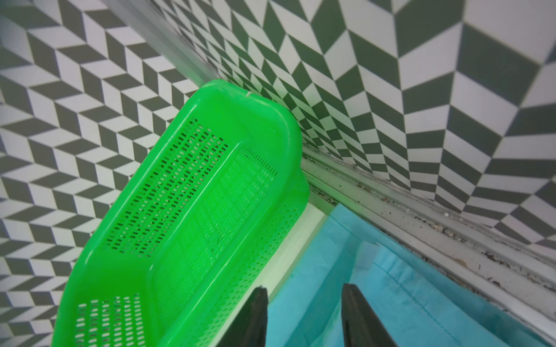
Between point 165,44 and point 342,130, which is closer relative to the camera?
point 342,130

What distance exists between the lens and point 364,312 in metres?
0.071

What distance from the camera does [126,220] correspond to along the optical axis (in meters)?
0.301

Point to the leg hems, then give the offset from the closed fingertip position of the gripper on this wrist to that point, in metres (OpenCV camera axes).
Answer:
(391, 285), offset (0.079, 0.030, 0.064)

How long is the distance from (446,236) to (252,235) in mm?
192

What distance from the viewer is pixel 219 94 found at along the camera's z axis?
281mm

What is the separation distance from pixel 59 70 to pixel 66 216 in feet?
0.613

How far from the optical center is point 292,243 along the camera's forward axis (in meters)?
0.223

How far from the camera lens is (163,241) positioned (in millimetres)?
349

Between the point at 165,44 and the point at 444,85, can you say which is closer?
the point at 444,85

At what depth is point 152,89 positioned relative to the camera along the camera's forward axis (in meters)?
0.288

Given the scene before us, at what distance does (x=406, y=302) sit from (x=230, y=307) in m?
0.169

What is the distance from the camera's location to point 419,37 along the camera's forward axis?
0.274 ft

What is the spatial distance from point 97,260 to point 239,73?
0.331m

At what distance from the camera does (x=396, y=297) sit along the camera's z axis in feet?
0.507

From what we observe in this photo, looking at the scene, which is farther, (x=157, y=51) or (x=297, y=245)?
(x=157, y=51)

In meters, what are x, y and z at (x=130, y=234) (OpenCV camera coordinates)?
(-0.253, 0.083, 0.312)

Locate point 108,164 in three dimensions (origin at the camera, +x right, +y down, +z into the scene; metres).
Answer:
(-0.268, -0.020, 0.291)
